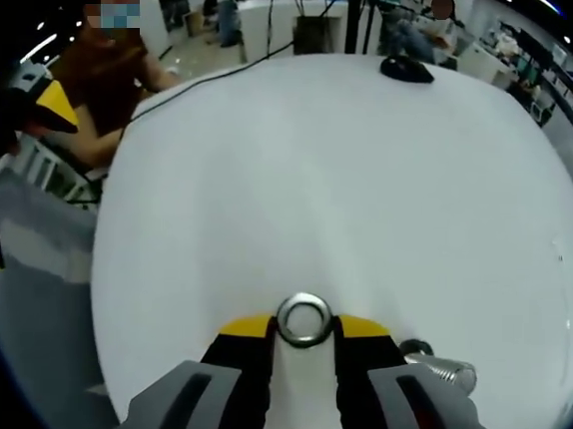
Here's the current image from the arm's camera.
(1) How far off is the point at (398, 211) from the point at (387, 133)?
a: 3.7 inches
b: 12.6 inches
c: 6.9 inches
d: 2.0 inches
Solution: a
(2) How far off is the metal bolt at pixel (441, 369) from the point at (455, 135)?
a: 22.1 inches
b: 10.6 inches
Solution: b
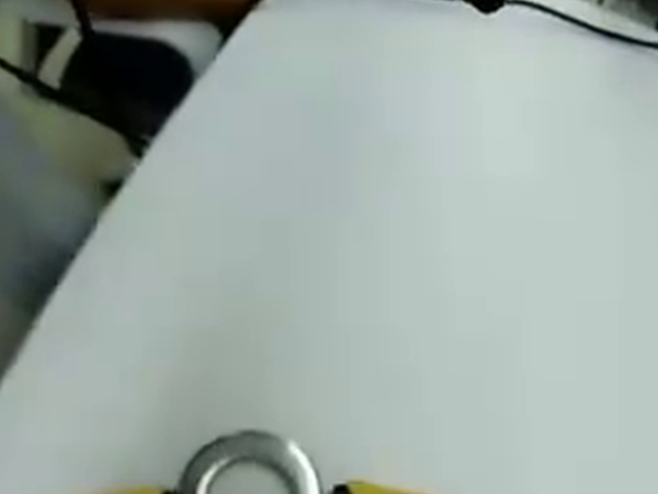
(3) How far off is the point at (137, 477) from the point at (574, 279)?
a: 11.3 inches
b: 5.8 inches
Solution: b
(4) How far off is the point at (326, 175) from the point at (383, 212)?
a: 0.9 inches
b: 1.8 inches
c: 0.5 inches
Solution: a
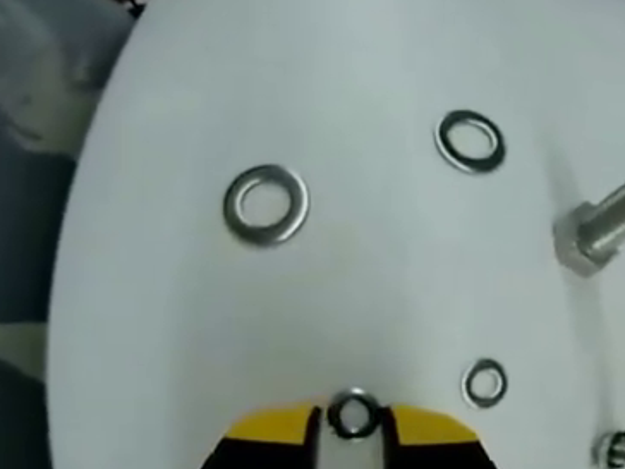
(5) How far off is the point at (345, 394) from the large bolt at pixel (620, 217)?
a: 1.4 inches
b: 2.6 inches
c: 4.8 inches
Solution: c
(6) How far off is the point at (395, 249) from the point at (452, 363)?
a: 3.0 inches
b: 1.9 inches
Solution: b
